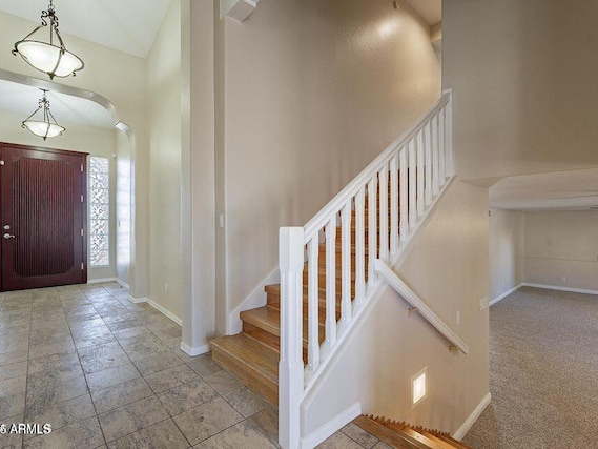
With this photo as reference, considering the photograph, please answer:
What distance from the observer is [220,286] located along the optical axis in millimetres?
2794

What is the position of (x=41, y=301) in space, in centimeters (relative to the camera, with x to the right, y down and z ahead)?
(-386, 116, 470)

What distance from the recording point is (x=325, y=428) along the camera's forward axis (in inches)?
66.9

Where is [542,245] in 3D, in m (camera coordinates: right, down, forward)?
(7.14, 0.61, 8.45)

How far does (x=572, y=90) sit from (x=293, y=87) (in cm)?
238

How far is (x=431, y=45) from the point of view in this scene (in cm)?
540

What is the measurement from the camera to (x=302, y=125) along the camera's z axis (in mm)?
3222

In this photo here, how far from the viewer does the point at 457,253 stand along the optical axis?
295cm

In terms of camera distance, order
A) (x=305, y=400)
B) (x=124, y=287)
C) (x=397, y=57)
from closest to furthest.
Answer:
(x=305, y=400)
(x=397, y=57)
(x=124, y=287)

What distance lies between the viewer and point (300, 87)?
3.19 meters

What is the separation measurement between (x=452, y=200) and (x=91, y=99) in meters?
4.66

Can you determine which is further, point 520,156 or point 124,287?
point 124,287

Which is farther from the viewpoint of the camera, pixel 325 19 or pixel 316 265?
pixel 325 19

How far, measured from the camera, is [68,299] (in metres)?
4.81

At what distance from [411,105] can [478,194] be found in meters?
2.34

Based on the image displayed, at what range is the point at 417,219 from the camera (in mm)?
2482

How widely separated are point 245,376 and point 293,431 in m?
0.74

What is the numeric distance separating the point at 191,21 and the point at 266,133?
1.16 metres

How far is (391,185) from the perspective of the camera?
2.20m

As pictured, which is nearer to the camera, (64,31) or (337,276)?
(337,276)

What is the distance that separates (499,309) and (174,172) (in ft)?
23.6

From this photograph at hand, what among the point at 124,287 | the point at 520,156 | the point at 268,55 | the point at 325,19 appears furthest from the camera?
the point at 124,287

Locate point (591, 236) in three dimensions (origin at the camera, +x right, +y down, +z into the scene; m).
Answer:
(7.78, 0.31, 7.63)
